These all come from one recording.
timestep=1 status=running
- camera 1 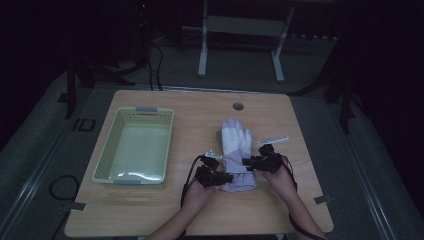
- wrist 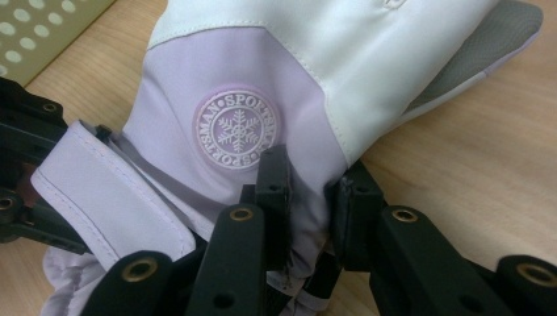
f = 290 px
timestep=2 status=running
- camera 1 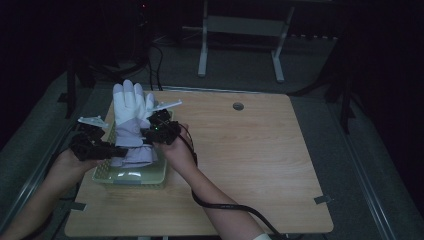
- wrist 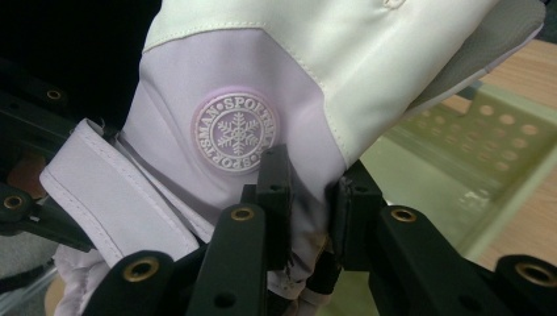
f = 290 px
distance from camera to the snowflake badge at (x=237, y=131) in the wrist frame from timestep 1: 9 centimeters.
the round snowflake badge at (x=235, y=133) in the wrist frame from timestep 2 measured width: 2 centimeters.
